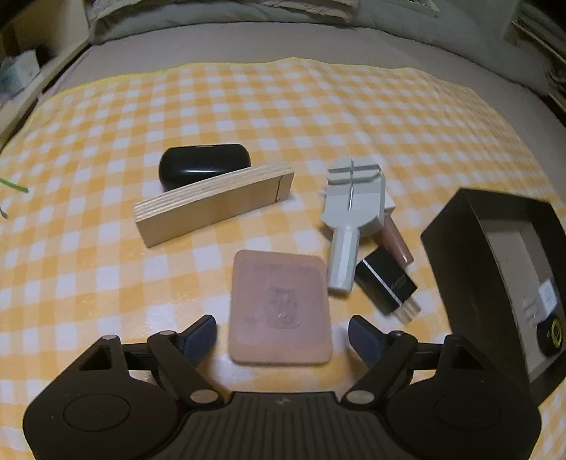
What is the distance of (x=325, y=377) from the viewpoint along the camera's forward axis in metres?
0.158

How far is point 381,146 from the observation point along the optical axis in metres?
0.280

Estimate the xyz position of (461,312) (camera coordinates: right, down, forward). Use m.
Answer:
(0.142, 0.043, 0.171)

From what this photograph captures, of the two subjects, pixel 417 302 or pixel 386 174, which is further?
pixel 386 174

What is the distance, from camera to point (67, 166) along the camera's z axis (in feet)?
0.657

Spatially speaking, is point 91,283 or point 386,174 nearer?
point 91,283

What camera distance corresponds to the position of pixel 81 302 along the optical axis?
0.148 meters

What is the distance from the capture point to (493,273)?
0.137 meters

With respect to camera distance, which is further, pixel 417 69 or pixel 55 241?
pixel 417 69

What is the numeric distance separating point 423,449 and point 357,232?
160 millimetres

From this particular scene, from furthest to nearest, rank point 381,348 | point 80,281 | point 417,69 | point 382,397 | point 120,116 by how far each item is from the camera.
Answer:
point 417,69
point 120,116
point 80,281
point 381,348
point 382,397

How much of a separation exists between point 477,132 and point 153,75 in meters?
0.551

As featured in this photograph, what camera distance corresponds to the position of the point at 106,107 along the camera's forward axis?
25.0 centimetres

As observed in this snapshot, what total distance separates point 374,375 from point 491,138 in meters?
0.522

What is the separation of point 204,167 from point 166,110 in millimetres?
148

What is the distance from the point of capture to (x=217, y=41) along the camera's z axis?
392mm

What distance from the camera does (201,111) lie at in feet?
0.874

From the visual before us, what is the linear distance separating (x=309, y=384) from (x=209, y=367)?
63 mm

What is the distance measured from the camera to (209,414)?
5.4 centimetres

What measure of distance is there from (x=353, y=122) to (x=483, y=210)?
0.190 metres

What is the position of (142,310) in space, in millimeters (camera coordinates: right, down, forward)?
(-93, 35, 157)

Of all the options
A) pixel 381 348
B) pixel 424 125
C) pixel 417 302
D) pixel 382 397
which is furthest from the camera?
pixel 424 125

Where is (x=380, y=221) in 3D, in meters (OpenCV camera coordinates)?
(0.074, -0.028, 0.188)
